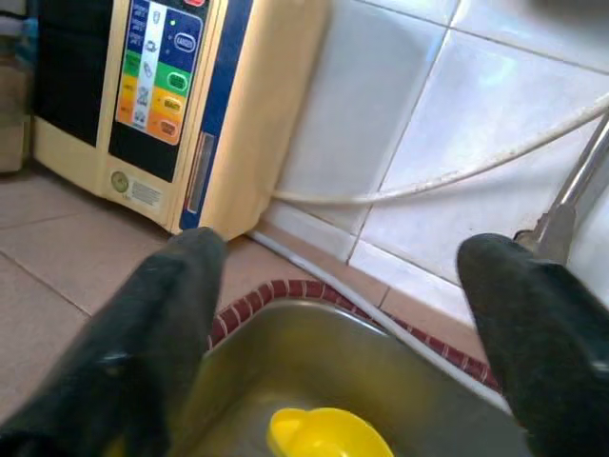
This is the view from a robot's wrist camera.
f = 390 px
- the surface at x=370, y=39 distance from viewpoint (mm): 406
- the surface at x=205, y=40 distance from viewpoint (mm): 282
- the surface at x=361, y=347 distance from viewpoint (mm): 376
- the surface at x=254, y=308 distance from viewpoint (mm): 327
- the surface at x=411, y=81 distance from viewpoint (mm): 399
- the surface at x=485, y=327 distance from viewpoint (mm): 88
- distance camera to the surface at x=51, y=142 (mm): 353
